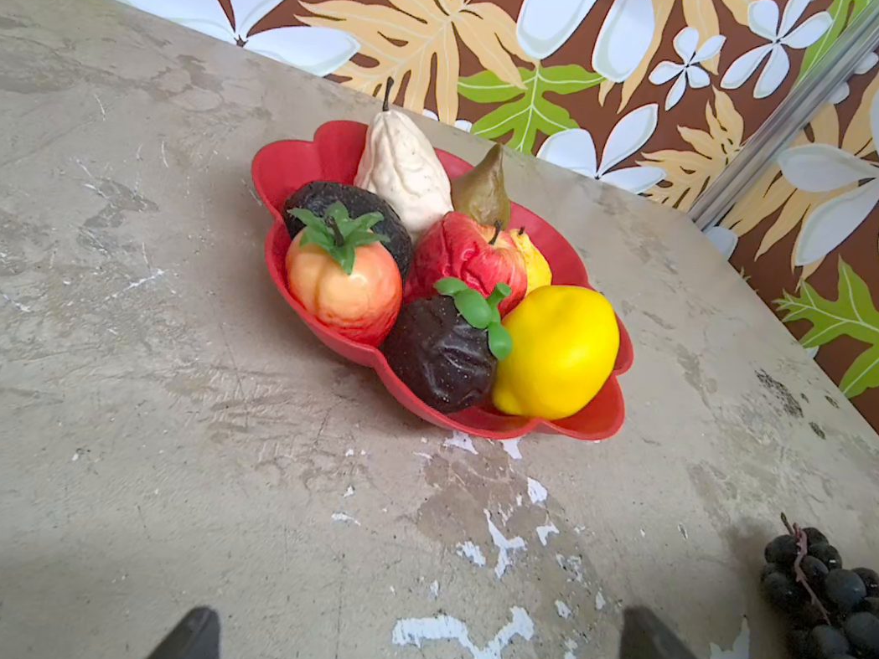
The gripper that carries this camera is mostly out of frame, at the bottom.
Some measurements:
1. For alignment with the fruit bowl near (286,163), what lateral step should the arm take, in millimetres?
left 74
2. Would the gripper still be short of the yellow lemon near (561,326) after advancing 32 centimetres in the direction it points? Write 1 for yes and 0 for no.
0
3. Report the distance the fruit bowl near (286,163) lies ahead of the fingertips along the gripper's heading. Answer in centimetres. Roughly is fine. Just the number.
27
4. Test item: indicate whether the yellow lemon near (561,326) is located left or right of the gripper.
right
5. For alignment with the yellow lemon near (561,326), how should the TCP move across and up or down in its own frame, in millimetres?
right 78 and down 49
